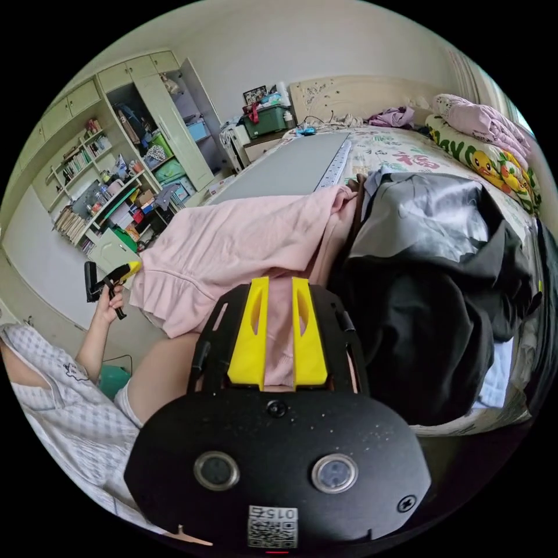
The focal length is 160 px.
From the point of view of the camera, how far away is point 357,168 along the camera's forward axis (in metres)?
0.509

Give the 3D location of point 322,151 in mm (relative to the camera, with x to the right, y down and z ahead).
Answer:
(255, -737, 718)

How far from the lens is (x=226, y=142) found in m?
1.797

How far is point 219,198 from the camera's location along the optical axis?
65.1 centimetres

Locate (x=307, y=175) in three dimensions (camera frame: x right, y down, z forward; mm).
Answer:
(113, -401, 519)

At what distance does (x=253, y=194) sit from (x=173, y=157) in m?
2.707

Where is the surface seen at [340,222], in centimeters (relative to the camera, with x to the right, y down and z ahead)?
(12.1, -11.8, 28.5)

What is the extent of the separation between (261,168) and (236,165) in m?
1.991

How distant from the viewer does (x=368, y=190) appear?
0.953 feet

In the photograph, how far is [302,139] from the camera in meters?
1.137

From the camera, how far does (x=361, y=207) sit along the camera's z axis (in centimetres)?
28.9

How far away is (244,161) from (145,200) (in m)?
1.633

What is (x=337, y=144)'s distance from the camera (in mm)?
769

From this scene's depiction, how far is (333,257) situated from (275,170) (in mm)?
635

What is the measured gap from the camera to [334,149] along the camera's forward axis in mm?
717

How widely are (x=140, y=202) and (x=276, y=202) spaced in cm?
262.6

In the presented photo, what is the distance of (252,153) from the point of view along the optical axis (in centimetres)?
179.8
